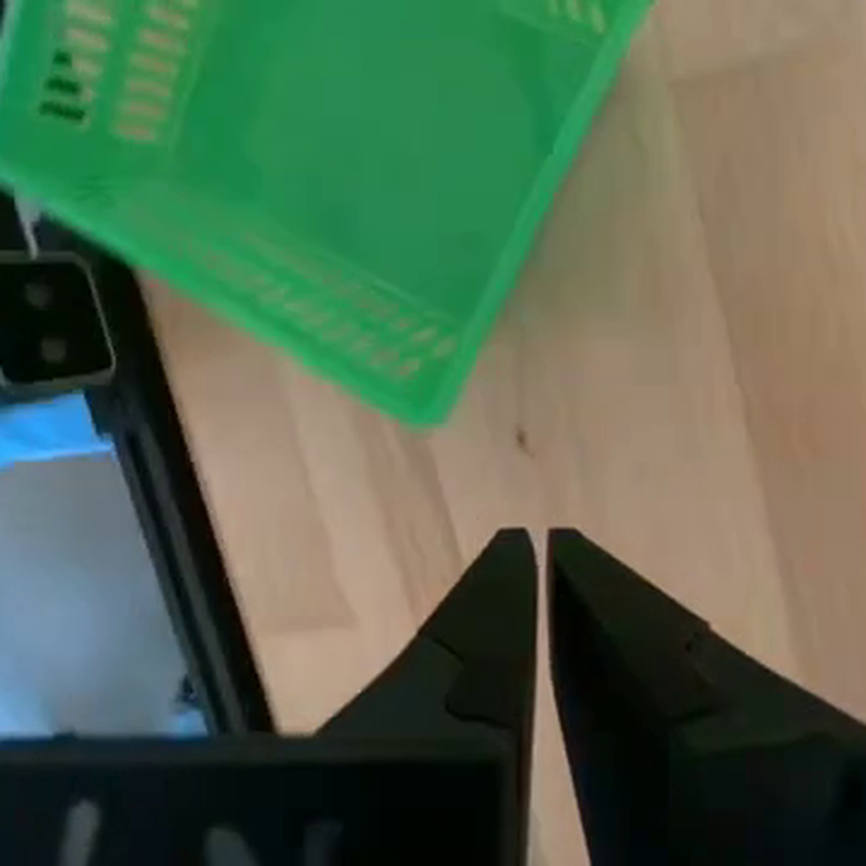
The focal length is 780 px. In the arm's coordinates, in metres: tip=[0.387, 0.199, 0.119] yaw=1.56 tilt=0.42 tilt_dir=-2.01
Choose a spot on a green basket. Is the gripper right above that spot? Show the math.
Green basket: pixel (309, 152)
Going straight down, the gripper lands at: (676, 419)
Error right in the picture ≈ -0.116 m
Error up in the picture ≈ 0.079 m
Picture right, in the arm's axes = (cos(yaw), sin(yaw)) = (cos(1.56), sin(1.56)) = (0.011, 1.000)
Picture up, in the arm's axes = (-sin(yaw), cos(yaw)) = (-1.000, 0.011)
Move = error right × picture right + error up × picture up = -0.116 × (0.011, 1.000) + 0.079 × (-1.000, 0.011) = (-0.080, -0.115) m
New position = tip + move = (0.387, 0.199) + (-0.080, -0.115) = (0.307, 0.084) m
Length of the move = √((-0.080)² + (-0.115)²) = 0.140 m
Lined up (within 0.02 m)? 0.140 ≥ 0.02, so no
